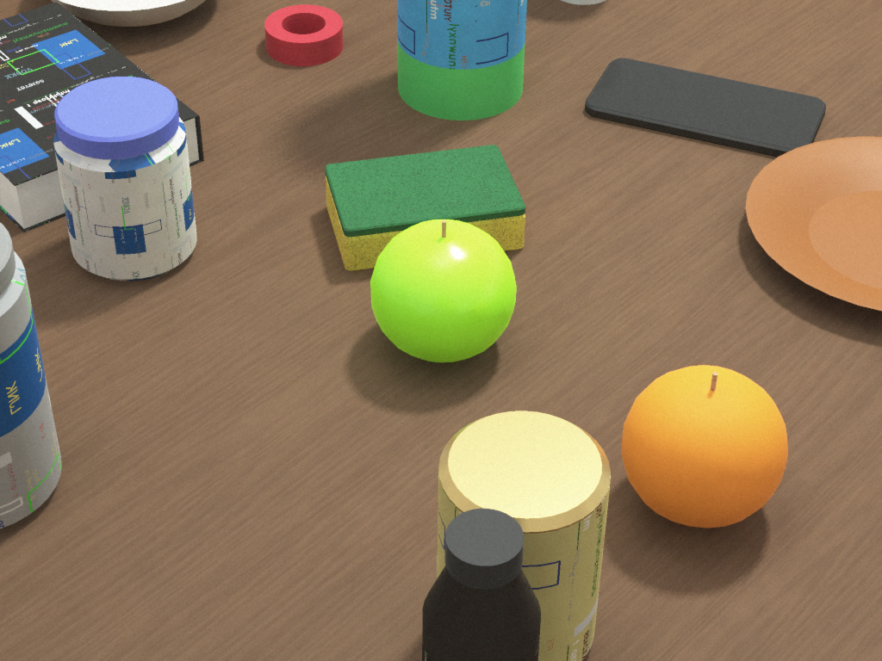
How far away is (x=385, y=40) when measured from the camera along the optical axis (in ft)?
3.930

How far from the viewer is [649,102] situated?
3.671 ft

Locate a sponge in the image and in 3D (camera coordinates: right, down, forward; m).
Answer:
[419,195], at (-0.013, -0.082, 0.989)

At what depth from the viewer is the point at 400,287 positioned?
2.873ft

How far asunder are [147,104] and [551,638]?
1.326 feet

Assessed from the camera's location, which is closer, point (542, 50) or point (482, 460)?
point (482, 460)

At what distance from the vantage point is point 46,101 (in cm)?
106.2

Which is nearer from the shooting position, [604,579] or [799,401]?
[604,579]

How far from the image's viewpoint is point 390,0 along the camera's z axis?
49.04 inches

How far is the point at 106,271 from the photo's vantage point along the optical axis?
0.963m

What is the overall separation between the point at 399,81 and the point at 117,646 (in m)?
0.508

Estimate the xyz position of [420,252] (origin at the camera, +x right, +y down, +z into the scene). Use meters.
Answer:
(-0.011, -0.042, 0.877)

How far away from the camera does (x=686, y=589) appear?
79.0 cm

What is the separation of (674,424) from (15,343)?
1.026 feet

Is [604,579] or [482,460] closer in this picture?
[482,460]

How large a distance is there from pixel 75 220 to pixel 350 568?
29.1 centimetres

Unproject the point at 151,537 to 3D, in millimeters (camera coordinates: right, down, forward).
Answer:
(-144, 103, 813)

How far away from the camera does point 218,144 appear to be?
3.574 ft
